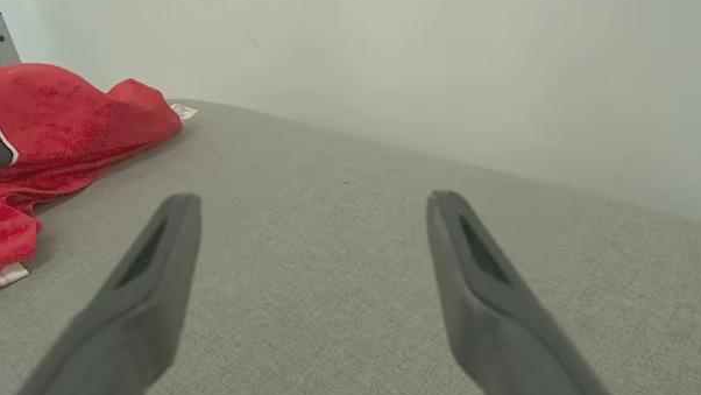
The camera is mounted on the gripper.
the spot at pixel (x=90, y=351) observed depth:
7.7 centimetres.
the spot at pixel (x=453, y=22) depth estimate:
52.9 centimetres.
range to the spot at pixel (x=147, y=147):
47.6 centimetres.
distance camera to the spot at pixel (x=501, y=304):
8.2 centimetres.
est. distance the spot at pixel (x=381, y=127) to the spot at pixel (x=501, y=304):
56.9 centimetres.
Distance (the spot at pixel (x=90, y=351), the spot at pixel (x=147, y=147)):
42.6 centimetres.
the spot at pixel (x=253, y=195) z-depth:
39.7 centimetres.
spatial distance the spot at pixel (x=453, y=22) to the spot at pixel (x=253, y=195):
26.5 centimetres.
